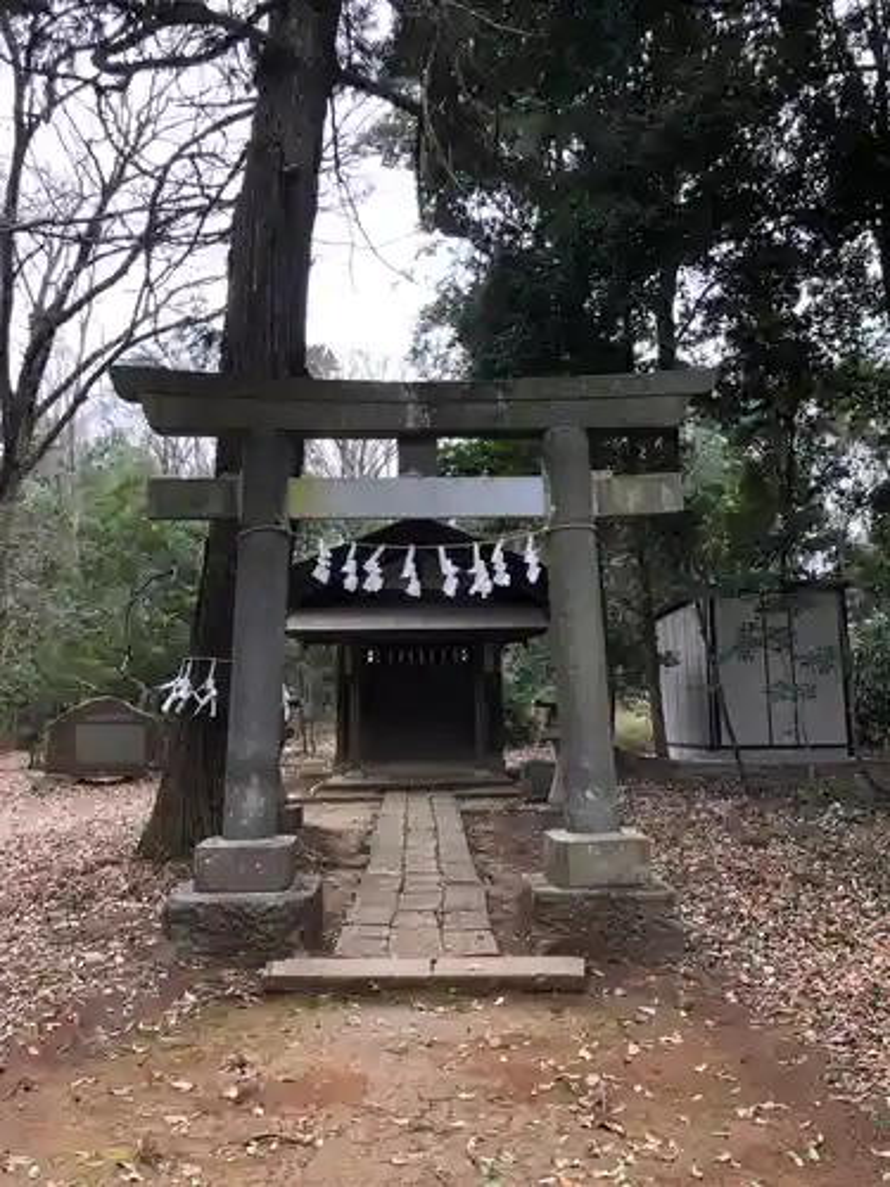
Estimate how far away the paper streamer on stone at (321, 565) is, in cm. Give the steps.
Edges: (328, 546), (318, 582)
Real size ≈ 24.5 cm
Size in the image = √((328 − 318)² + (582 − 546)²) = 37 px
Focal length ≈ 1000 px
Depth = focal length × real size / size in the image = 1000 × 24.5 / 37 = 662.2 cm
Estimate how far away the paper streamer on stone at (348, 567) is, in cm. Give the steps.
Edges: (350, 543), (352, 593)
Real size ≈ 31.0 cm
Size in the image = √((352 − 350)² + (593 − 543)²) = 50 px
Depth = focal length × real size / size in the image = 1000 × 31.0 / 50 = 620.0 cm
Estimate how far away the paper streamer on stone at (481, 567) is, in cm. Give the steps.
Edges: (477, 542), (475, 595)
Real size ≈ 32.5 cm
Size in the image = √((477 − 475)² + (595 − 542)²) = 53 px
Depth = focal length × real size / size in the image = 1000 × 32.5 / 53 = 613.2 cm
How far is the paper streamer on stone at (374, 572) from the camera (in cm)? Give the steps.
Edges: (378, 546), (377, 592)
Real size ≈ 29.2 cm
Size in the image = √((378 − 377)² + (592 − 546)²) = 46 px
Depth = focal length × real size / size in the image = 1000 × 29.2 / 46 = 634.8 cm
